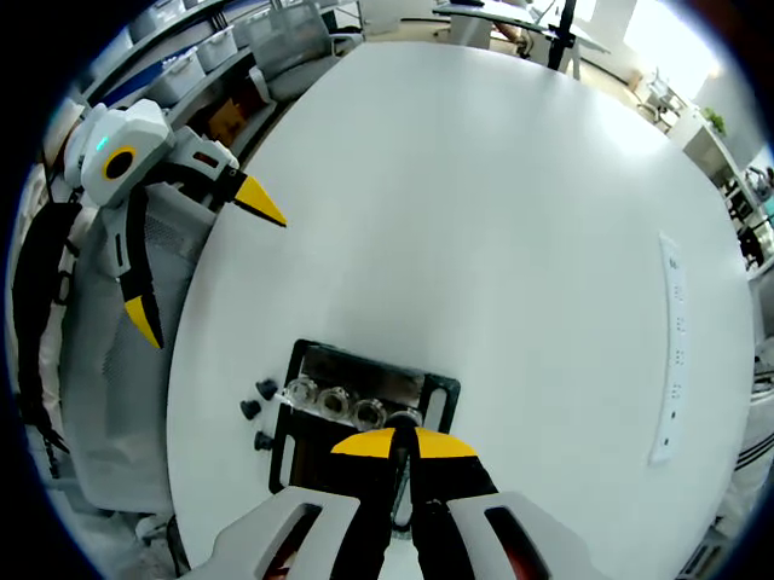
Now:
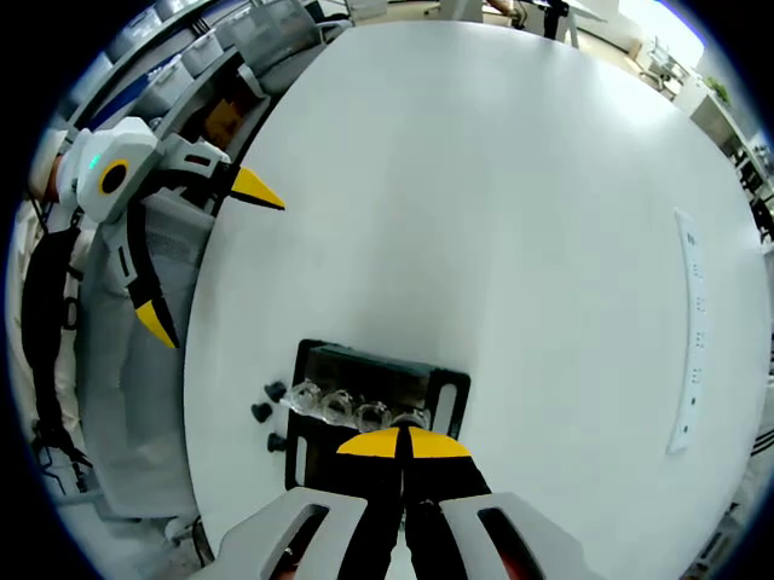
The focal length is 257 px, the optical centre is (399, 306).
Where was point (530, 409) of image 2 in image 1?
[515, 415]
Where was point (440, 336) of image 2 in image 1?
[431, 342]
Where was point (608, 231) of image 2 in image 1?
[593, 252]
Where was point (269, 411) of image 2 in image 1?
[257, 409]
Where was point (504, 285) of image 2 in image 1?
[493, 298]
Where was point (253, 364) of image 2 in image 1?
[245, 361]
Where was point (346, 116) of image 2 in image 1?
[353, 129]
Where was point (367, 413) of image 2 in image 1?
[362, 410]
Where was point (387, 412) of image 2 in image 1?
[383, 410]
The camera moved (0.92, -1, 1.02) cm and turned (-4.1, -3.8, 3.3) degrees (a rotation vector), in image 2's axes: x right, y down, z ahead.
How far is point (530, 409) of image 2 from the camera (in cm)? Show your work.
Match in image 1: (515, 415)
Lens distortion: too large to triangulate
Depth by eye ≈ 17.0 cm
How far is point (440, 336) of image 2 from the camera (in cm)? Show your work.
Match in image 1: (431, 342)
Lens distortion: small
Corrected for the turn = (431, 342) rotated by (4.1, 3.8, -3.3) degrees = (450, 321)
Shift in y = 321 − 336 = -15 px
Pixels from centre = 321 − 306 = 15 px
Depth = (focal length × move down − pixels from centre × move ahead) / shift = (257 × (-1) − 15 × 1.02) / (-15) = (-257 − 15.3) / (-15) = -272.3 / (-15) = 18.2 cm
